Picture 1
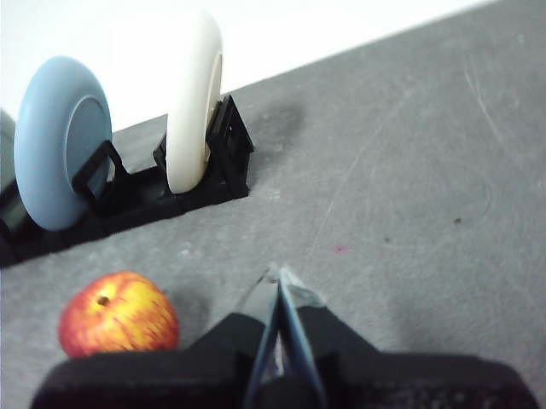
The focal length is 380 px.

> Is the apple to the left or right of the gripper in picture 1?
left
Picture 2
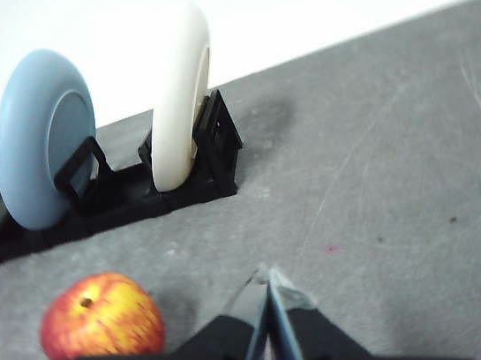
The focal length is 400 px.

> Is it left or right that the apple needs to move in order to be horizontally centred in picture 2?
right
